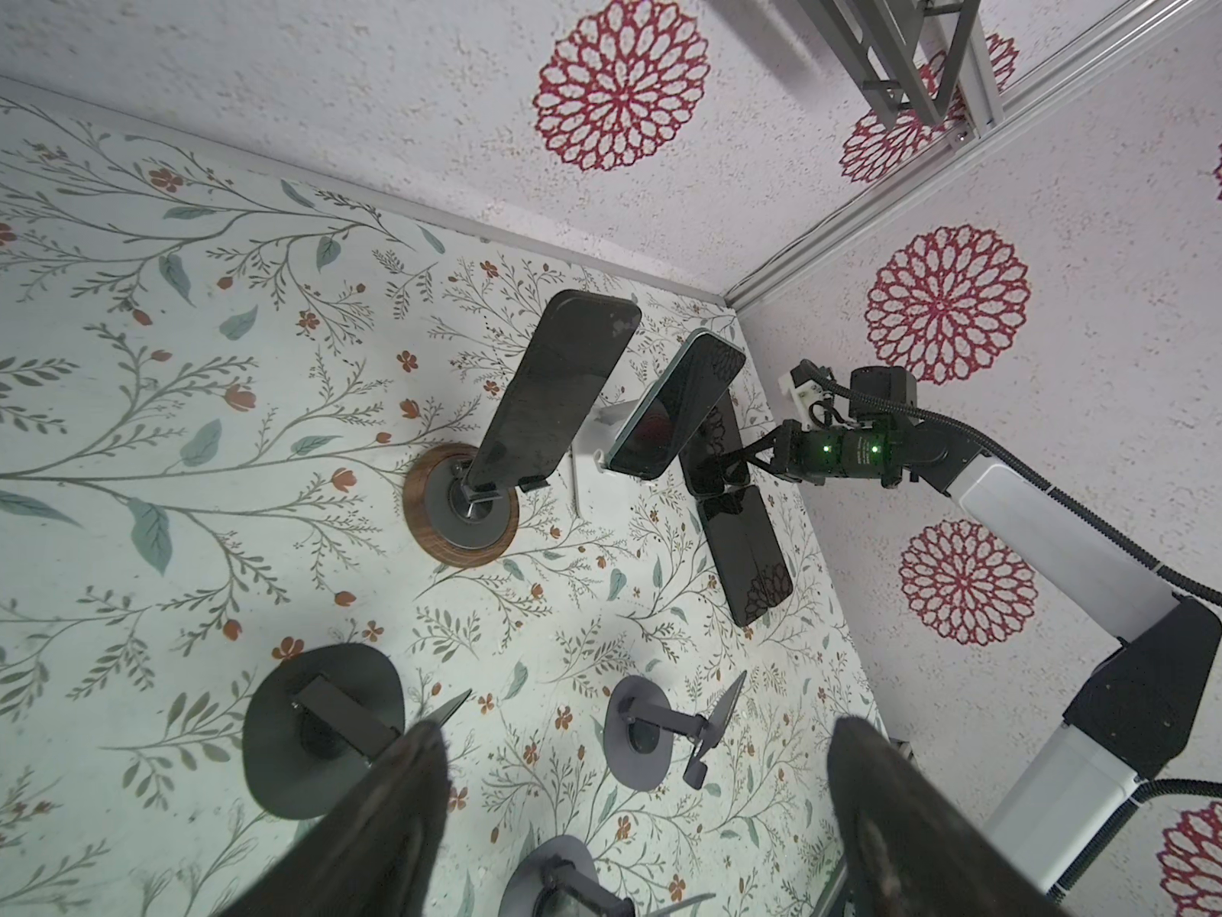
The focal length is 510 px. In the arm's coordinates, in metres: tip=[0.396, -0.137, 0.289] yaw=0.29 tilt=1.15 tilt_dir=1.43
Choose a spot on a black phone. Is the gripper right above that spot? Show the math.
Black phone: at (550, 388)
Where the gripper would land: (274, 767)
Offset right in the image ≈ 0.059 m
Offset up in the image ≈ 0.185 m
Image right, in the arm's axes = (cos(yaw), sin(yaw)) = (cos(0.29), sin(0.29)) = (0.958, 0.286)
Image up, in the arm's axes = (-sin(yaw), cos(yaw)) = (-0.286, 0.958)
Move = offset right * image right + offset up * image up = 0.059 * (0.958, 0.286) + 0.185 * (-0.286, 0.958) = (0.004, 0.194) m
New position = tip + move = (0.396, -0.137) + (0.004, 0.194) = (0.400, 0.057) m
Distance to move = sqrt(0.004^2 + 0.194^2) = 0.194 m
Lined up (within 0.02 m)? 0.194 >= 0.02, so no
